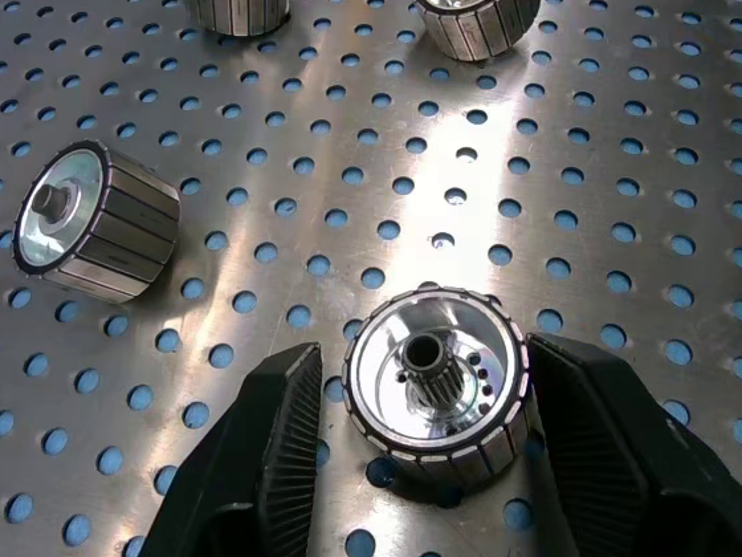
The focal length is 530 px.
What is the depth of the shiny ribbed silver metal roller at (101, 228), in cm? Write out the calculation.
Real size ≈ 3.6 cm
Opposite edges: (29, 189), (164, 263)
Size in the image = √((164 − 29)² + (263 − 189)²) = 154 px
Distance = focal length × real size ÷ size in the image = 530 × 3.6 ÷ 154 = 12.4 cm
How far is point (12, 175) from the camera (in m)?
0.157
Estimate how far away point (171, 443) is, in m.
0.117
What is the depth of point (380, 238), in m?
0.134
